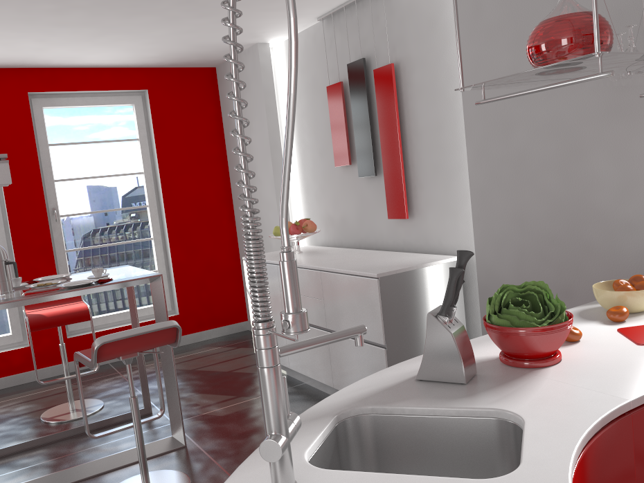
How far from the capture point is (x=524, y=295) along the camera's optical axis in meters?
1.65

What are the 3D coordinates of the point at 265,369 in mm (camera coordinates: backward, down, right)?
(-1034, 216, -95)

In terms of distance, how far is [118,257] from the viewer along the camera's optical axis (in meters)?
5.64

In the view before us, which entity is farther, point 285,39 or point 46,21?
point 285,39

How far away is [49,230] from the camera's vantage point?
522 cm

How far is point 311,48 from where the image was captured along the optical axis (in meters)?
4.81

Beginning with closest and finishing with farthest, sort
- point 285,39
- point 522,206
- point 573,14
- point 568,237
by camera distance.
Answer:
1. point 573,14
2. point 568,237
3. point 522,206
4. point 285,39

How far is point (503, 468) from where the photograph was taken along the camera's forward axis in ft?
4.40

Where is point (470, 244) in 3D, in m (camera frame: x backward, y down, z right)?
(-3.63, 0.02, 0.88)

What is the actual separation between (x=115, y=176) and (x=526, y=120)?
393 cm

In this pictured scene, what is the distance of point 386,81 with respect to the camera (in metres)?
3.99

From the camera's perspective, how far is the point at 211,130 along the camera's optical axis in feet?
19.5

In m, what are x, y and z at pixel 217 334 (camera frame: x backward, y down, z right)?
(-6.01, 0.91, -1.02)

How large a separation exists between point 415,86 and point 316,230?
139 cm

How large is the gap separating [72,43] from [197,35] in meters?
0.90

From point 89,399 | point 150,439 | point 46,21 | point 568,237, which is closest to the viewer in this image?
point 568,237

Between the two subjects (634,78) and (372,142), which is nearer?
(634,78)

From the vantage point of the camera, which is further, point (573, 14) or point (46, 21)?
point (46, 21)

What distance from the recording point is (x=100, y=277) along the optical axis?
3472mm

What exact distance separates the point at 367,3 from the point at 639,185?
2.37 metres

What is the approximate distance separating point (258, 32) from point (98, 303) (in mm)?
2782

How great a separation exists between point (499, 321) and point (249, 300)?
345 centimetres

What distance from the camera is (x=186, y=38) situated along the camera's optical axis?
472 cm
